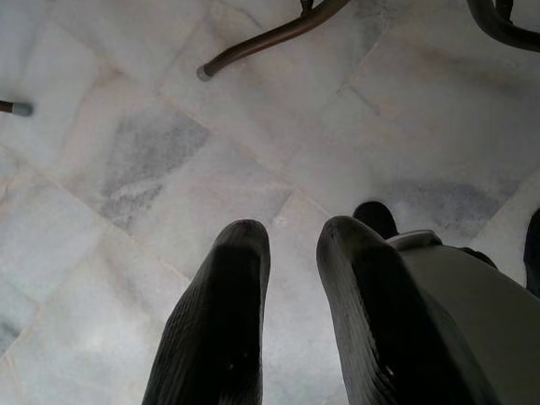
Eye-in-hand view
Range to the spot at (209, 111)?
69.8 cm.
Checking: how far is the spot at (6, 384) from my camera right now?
78.0 cm.
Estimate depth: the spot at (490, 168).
62.0 cm.
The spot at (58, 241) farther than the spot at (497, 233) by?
13.6 cm.
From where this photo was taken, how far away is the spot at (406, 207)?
64.0 cm.
